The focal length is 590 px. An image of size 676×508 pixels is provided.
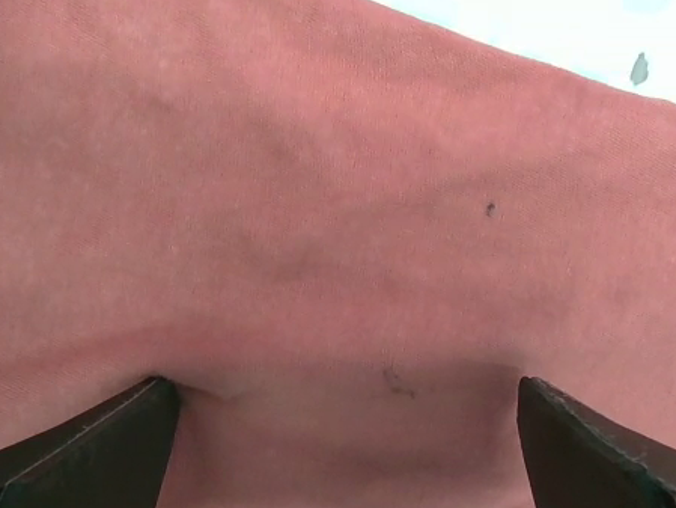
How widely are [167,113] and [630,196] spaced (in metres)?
0.12

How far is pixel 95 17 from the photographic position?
0.15 metres

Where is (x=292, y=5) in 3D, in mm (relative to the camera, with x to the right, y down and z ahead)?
(-11, -60, 147)

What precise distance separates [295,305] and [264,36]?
6.6 centimetres

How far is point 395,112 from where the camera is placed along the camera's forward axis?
149 mm

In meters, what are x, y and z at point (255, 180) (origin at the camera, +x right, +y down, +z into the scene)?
(-0.020, -0.018, 0.150)

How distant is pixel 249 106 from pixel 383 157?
0.04 metres

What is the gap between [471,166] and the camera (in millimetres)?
150

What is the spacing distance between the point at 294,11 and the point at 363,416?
0.10 m

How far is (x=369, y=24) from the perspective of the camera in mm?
148

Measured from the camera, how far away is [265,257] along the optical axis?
0.494 ft

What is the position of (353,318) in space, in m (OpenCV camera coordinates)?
(0.004, 0.017, 0.152)

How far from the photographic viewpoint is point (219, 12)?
147 millimetres

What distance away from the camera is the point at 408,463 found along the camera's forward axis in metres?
0.15

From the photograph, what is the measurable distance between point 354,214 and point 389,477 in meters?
0.07

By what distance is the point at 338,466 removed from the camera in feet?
0.51

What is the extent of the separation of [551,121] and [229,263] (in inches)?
3.54

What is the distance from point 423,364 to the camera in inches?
6.02
